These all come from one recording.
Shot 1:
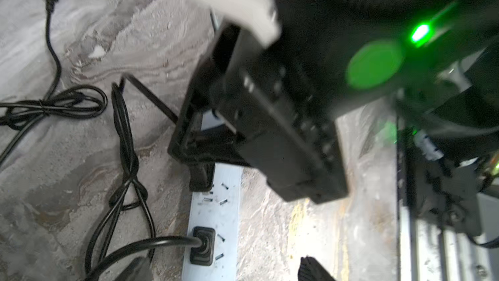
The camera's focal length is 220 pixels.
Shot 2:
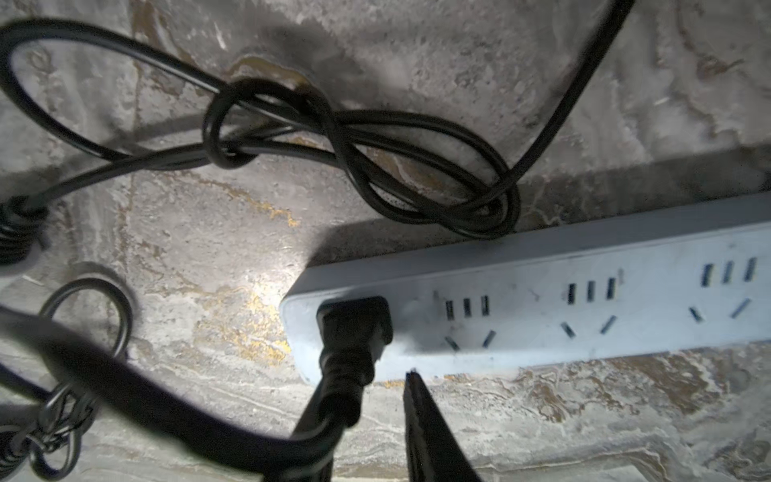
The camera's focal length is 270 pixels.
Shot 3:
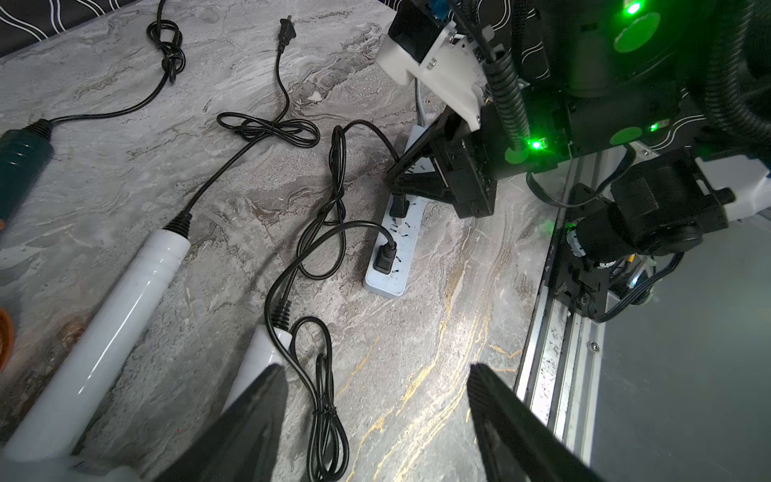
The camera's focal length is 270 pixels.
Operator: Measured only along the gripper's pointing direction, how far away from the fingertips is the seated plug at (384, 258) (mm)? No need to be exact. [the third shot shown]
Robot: 179 mm
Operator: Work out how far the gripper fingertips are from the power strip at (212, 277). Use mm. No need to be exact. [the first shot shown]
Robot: 99 mm
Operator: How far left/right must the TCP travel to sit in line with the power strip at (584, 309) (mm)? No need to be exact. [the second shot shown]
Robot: Right by 78 mm
